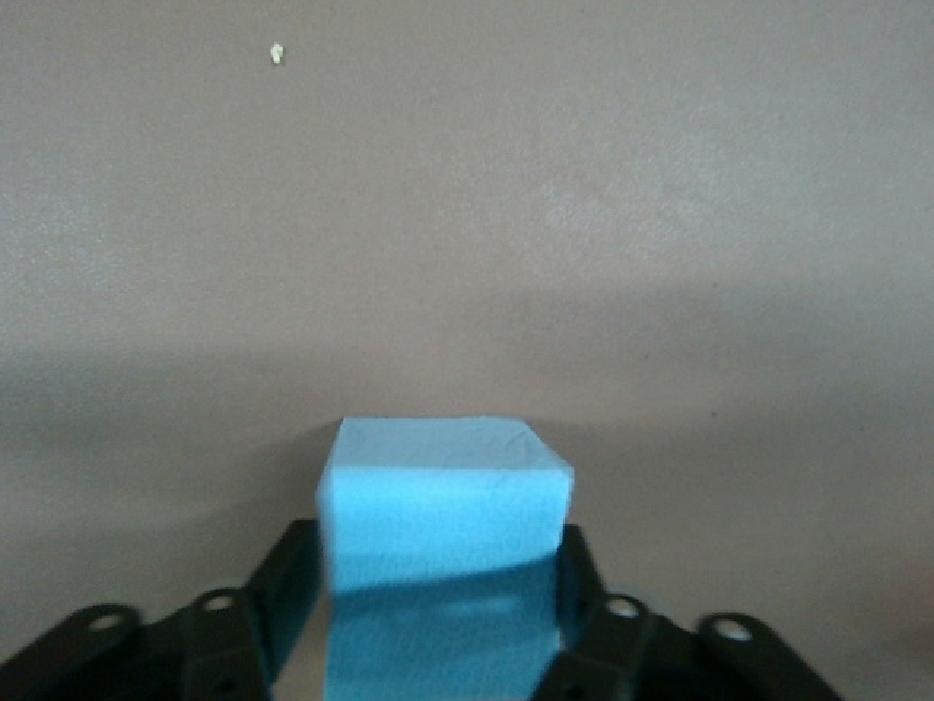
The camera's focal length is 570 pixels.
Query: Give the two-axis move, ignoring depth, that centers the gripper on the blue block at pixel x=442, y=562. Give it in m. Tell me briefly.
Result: 0.003 m right and 0.013 m up, roughly.
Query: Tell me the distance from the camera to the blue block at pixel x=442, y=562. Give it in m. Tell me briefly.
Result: Estimated at 0.139 m.
